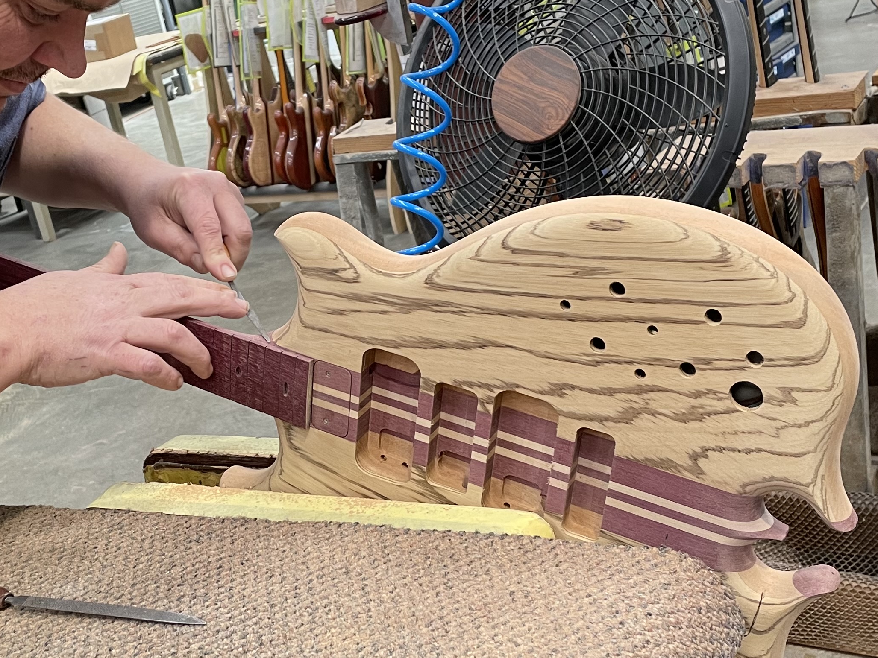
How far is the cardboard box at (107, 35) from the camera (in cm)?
546.1
